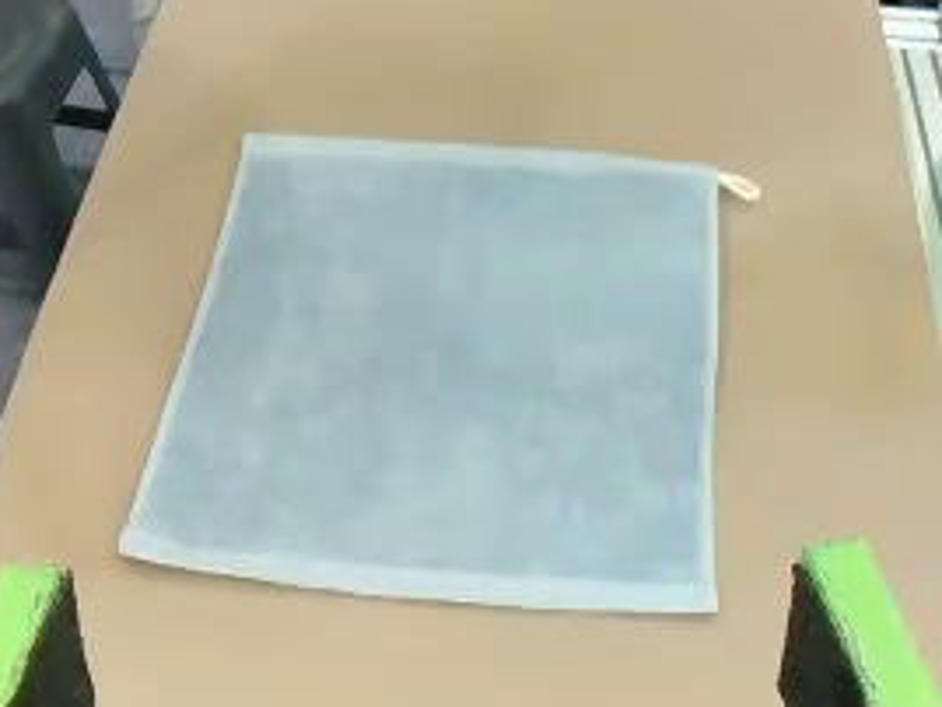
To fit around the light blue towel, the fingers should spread 0.3 m.
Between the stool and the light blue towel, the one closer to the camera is the light blue towel.
